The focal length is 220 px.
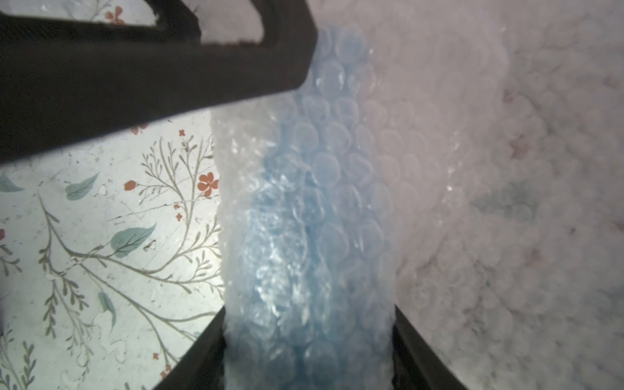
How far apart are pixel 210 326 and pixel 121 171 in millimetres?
118

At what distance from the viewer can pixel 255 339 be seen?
62mm

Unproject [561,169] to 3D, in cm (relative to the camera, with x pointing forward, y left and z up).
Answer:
(10.2, -11.9, 1.0)

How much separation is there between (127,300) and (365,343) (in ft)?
0.47

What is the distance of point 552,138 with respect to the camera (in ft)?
0.34

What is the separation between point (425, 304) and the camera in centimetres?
10.9

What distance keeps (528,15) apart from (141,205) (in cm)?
22.5

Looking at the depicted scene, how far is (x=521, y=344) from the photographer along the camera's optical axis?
4.05 inches

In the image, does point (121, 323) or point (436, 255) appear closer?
point (436, 255)

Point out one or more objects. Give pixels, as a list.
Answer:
- light blue vase (304, 209)

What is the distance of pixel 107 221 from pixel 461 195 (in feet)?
0.66

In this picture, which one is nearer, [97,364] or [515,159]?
[515,159]

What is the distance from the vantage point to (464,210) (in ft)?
0.35

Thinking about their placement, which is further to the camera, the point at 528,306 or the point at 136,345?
the point at 136,345

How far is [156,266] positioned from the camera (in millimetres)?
128

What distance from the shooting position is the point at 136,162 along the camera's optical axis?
13.1 cm

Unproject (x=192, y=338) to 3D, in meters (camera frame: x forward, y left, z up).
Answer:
(0.124, 0.066, -0.078)

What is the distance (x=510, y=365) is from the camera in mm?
103
